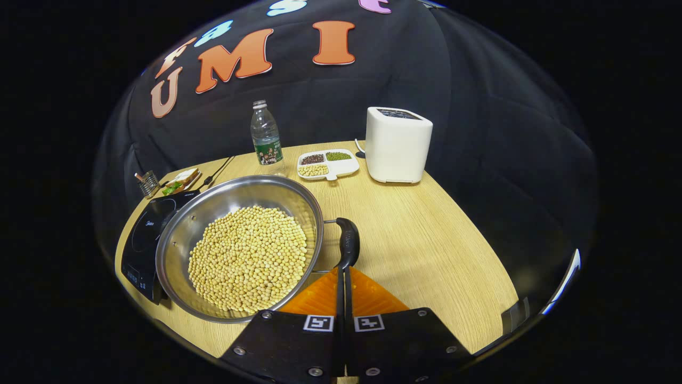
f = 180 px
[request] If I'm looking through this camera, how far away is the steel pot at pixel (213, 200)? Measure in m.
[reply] That's 0.271 metres.
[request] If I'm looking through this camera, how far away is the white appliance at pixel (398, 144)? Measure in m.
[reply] That's 0.314 metres.
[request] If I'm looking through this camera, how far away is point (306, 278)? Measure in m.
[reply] That's 0.138 metres.
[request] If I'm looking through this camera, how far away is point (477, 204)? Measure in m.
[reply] That's 0.616 metres.
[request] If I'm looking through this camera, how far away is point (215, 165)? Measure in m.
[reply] That's 0.559 metres.
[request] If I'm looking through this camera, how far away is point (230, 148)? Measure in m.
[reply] That's 0.646 metres.
